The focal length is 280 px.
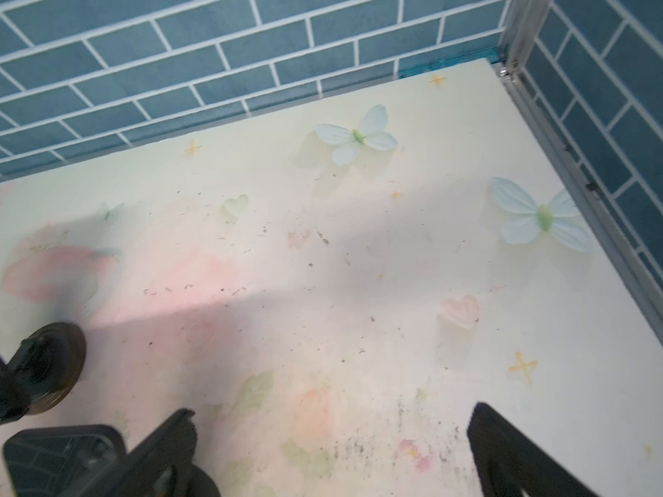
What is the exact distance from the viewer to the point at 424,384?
260mm

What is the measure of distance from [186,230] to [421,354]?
32.1 centimetres

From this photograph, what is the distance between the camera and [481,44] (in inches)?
17.92

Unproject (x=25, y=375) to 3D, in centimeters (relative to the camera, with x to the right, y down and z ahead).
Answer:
(-33.0, 12.8, 29.1)

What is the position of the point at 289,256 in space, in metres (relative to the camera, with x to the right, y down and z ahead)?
(-0.050, 0.010, 0.335)

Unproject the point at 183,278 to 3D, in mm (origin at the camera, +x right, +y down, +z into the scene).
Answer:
(-183, 35, 341)

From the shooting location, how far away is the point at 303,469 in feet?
0.798

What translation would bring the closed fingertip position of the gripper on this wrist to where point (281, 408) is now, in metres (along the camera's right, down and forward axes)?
(-0.045, 0.091, 0.173)

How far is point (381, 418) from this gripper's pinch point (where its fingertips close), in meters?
0.192

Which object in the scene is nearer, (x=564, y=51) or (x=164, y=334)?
(x=164, y=334)

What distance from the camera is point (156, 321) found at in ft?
1.056

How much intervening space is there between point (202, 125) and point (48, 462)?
0.454m

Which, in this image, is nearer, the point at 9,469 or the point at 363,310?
the point at 9,469

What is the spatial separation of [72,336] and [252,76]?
40.5cm

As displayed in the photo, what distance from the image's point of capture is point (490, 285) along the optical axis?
0.292 m

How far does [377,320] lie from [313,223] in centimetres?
13.6

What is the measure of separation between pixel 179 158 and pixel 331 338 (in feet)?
1.154

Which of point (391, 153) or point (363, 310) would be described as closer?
point (363, 310)

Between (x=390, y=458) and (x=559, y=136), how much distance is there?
459 mm

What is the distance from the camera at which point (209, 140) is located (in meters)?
0.440

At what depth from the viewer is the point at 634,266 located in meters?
0.328

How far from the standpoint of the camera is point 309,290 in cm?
31.3

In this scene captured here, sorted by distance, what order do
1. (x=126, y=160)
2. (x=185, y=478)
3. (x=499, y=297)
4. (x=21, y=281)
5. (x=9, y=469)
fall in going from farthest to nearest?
(x=126, y=160), (x=21, y=281), (x=499, y=297), (x=9, y=469), (x=185, y=478)

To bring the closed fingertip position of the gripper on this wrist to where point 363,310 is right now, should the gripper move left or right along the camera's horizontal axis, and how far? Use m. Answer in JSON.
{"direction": "right", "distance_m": 0.037}

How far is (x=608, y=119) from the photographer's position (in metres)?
0.341

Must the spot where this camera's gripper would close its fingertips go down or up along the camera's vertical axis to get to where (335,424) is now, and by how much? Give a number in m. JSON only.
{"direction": "down", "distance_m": 0.100}

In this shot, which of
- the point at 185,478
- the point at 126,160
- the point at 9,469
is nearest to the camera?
the point at 185,478
